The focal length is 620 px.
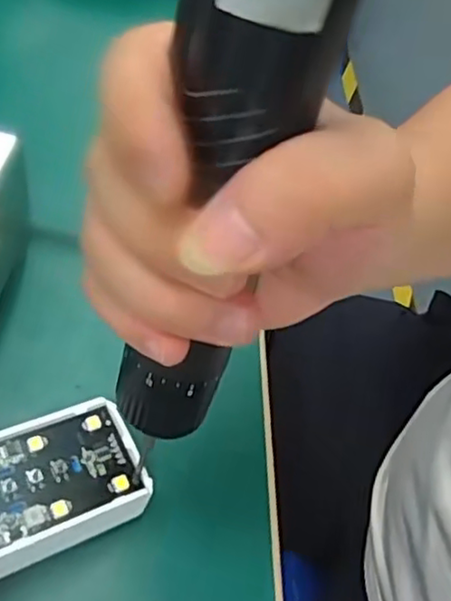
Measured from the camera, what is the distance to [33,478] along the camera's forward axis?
24.8 cm

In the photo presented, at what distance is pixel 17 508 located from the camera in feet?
0.790

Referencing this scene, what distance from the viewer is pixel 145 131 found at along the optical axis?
0.465 ft

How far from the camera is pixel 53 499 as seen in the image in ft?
0.810
